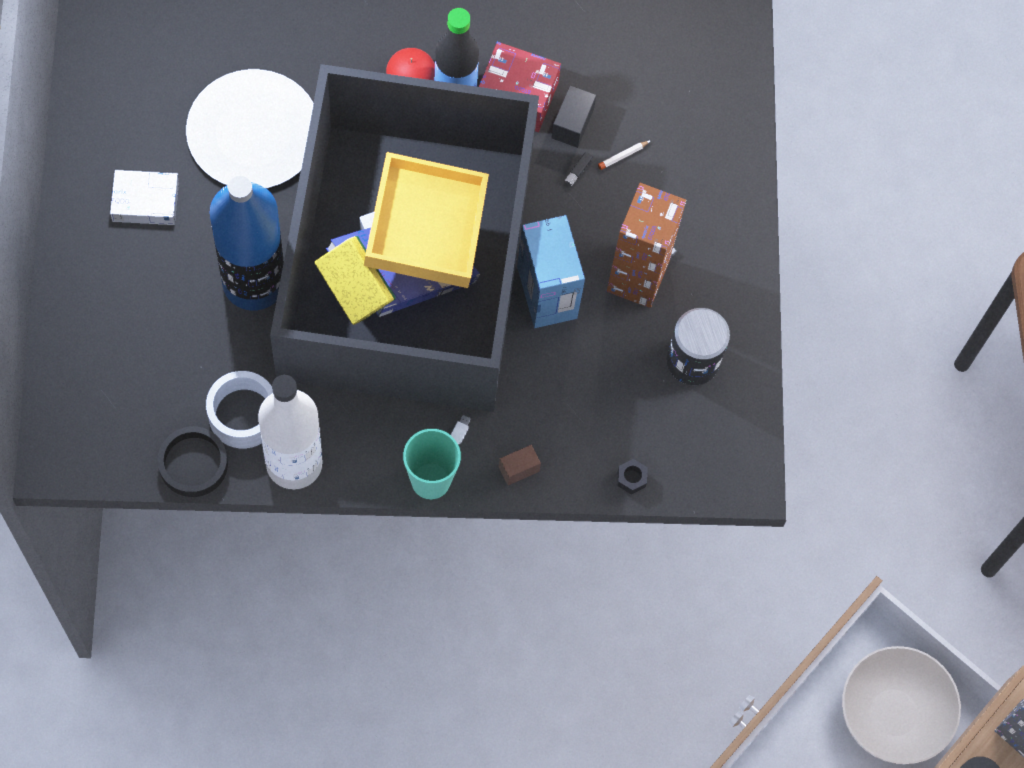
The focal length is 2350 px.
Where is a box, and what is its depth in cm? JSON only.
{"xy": [144, 197], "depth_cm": 326.2}
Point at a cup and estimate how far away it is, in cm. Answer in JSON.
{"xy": [431, 462], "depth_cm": 317.1}
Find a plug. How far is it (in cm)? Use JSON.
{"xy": [579, 168], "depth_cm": 332.7}
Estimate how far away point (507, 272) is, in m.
3.095
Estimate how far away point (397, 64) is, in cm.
331.5
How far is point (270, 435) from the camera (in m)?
2.978
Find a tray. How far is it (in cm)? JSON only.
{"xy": [426, 220], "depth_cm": 314.8}
